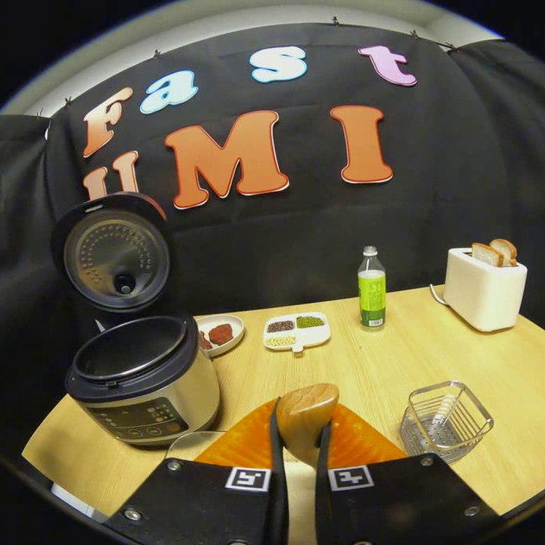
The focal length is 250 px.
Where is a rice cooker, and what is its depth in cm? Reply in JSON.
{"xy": [146, 382], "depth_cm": 24.2}
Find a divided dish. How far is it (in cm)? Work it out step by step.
Location: (297, 331)
Endpoints: (263, 337), (330, 328)
Span in the image = √((330 - 263)² + (337 - 328)²) = 68 px
Real span ≈ 16.7 cm
Depth = focal length × real span / span in the image = 250 × 16.7 / 68 = 61.4 cm
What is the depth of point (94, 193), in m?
0.678
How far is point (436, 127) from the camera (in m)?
0.592
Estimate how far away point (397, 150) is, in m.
0.644
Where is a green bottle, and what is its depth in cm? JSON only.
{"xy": [371, 295], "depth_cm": 54.4}
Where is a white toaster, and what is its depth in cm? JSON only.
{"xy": [484, 288], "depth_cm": 42.0}
